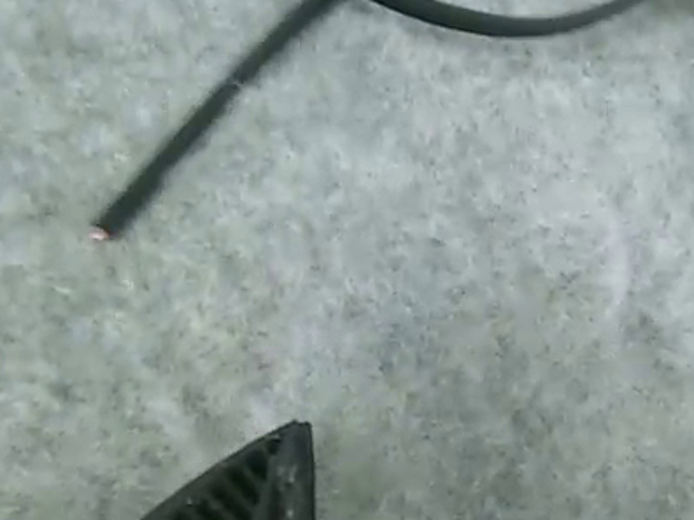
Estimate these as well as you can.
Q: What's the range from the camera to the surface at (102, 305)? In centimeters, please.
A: 14.0 cm
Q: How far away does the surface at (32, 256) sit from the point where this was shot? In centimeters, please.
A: 13.8 cm
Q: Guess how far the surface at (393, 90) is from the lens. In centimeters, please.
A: 16.9 cm
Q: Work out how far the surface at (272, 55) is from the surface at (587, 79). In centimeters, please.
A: 7.7 cm
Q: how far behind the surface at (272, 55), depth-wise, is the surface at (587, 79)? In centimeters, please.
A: 2.9 cm
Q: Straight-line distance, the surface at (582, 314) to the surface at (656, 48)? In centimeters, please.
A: 7.3 cm
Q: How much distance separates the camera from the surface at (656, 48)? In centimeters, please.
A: 19.8 cm
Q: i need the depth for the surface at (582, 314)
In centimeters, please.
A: 17.5 cm
